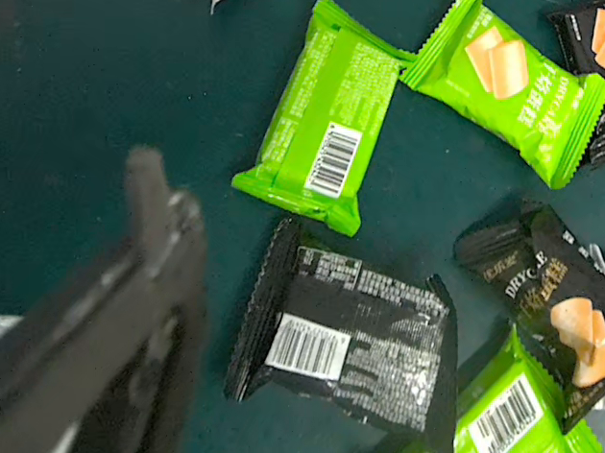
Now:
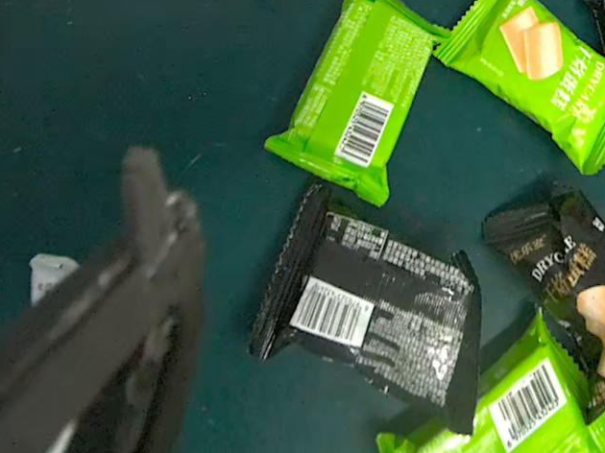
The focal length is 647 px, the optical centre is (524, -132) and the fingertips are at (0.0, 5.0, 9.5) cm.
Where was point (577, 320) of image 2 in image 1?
[551, 332]
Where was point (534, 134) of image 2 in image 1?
[502, 153]
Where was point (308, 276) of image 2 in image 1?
[282, 313]
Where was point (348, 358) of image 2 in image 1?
[326, 392]
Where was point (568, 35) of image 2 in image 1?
[532, 52]
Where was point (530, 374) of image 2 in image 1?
[507, 391]
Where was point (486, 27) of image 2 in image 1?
[451, 48]
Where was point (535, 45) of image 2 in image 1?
[500, 64]
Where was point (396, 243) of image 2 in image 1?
[370, 272]
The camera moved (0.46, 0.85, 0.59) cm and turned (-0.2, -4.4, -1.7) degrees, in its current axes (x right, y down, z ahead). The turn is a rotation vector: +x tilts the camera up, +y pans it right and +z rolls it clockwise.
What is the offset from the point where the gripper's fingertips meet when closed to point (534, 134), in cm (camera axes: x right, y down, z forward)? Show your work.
Match in image 1: (502, 153)
Lens distortion: small, but non-square pixels can throw off triangulation
Depth ≈ 29.8 cm
Right of the camera ≈ 0.4 cm
Down from the camera ≈ 11.5 cm
From the fingertips = (right, down, depth) - fingertips = (0.4, 11.5, 29.8) - (0.0, 5.0, 9.5) = (0.4, 6.5, 20.3) cm
Between the fingers? no
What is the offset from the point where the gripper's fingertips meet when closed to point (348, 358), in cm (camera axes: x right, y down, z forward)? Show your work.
Match in image 1: (326, 392)
Lens distortion: small
Corrected for the turn = (326, 392) rotated by (0.2, 4.4, 1.7) degrees = (365, 372)
Parallax in x = 365 - 348 = 17 px
Pixels from centre = 365 - 524 = -159 px
Depth = (focal length × move right - pixels from centre × move ahead) / parallax = (647 × 0.46 - (-159) × 0.59) / 17 = (297.62 - (-93.81)) / 17 = 391.43 / 17 = 23.0 cm
Right of the camera ≈ -6.3 cm
Down from the camera ≈ 16.4 cm
From the fingertips = (right, down, depth) - fingertips = (-6.3, 16.4, 23.0) - (0.0, 5.0, 9.5) = (-6.3, 11.4, 13.5) cm
Between the fingers? no
